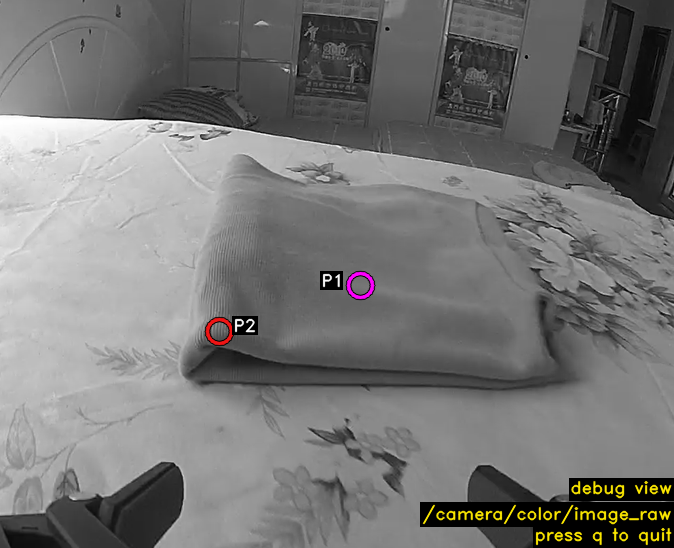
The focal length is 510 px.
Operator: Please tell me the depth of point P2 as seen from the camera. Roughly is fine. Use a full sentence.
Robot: The distance between the camera and point P2 comes out to 264 mm.
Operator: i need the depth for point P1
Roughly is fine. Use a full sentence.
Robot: Point P1 appears at a camera distance of 326 mm.
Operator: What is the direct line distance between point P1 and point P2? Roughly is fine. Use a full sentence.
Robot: Measured point to point, point P1 and point P2 are 101 mm apart.
